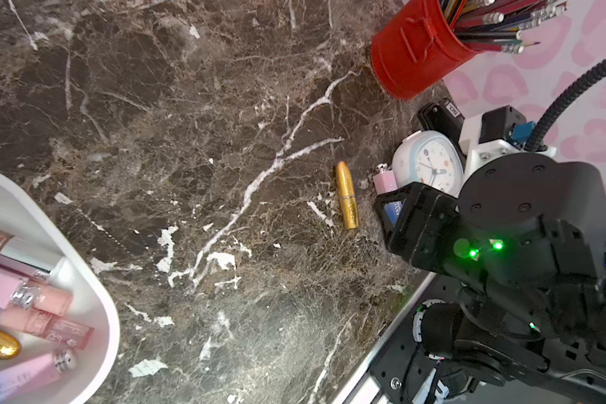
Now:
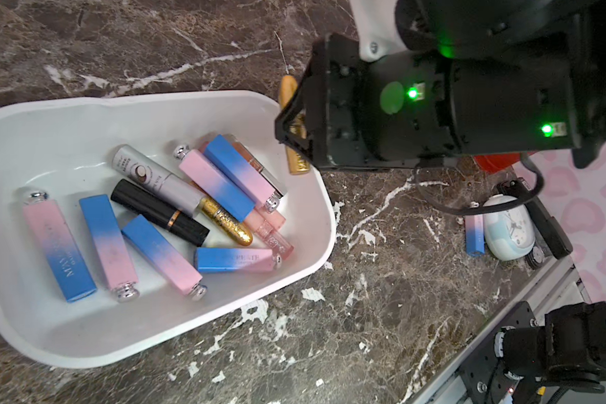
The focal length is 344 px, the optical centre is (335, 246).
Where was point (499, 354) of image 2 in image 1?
[418, 339]
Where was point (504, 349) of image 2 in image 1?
[423, 333]
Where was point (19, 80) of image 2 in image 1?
out of view
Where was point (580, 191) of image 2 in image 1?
[527, 95]
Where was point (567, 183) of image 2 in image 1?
[512, 85]
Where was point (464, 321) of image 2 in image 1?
[374, 311]
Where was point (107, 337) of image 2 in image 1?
out of view
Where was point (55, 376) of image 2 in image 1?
out of view
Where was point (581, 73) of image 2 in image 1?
moved
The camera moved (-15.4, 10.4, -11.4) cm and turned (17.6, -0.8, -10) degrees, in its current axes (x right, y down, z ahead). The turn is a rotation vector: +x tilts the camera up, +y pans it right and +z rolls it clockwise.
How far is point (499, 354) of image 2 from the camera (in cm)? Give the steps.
In image 1: (418, 339)
Lens distortion: small, but non-square pixels can throw off triangulation
Estimated depth ≈ 48.2 cm
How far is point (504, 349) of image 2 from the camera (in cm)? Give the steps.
In image 1: (423, 333)
Lens distortion: small, but non-square pixels can throw off triangulation
Estimated depth ≈ 48.3 cm
